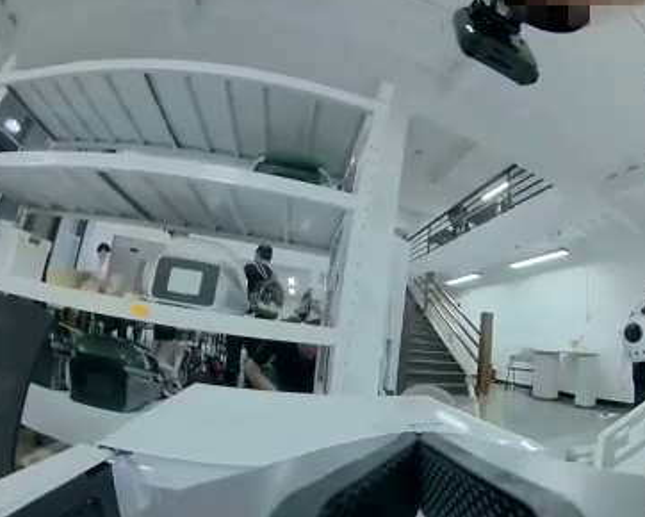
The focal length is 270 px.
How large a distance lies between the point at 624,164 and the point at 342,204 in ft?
9.495

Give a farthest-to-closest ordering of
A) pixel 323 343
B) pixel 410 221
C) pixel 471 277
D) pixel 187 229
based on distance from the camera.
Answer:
pixel 410 221 → pixel 471 277 → pixel 187 229 → pixel 323 343

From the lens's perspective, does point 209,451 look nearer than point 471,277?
Yes

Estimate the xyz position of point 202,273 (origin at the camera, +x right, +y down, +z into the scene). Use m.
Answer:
(-0.405, 0.042, 0.932)

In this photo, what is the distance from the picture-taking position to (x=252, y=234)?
139.9 centimetres

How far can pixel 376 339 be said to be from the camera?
1.195 m

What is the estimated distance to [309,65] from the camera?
1.720m

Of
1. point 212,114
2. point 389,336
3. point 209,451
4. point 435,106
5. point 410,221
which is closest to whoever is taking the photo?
point 209,451

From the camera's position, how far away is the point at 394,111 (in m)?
1.558

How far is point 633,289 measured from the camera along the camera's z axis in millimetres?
1957

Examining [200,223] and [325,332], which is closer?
[325,332]

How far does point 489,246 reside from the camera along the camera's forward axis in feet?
13.737

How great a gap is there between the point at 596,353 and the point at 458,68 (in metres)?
3.813

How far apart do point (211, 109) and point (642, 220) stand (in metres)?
4.502

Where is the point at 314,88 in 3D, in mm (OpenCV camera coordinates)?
(-60, -623, 963)

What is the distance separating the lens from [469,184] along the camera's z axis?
4.183m

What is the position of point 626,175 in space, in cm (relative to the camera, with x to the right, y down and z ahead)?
(283.0, -101.8, 154.6)

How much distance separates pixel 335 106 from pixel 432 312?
4.458 meters

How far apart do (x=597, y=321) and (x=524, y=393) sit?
66.81 inches

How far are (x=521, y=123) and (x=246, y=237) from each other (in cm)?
225.7

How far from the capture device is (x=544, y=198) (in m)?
2.570

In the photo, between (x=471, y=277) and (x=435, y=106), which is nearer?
(x=435, y=106)

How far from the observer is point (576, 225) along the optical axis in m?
2.773
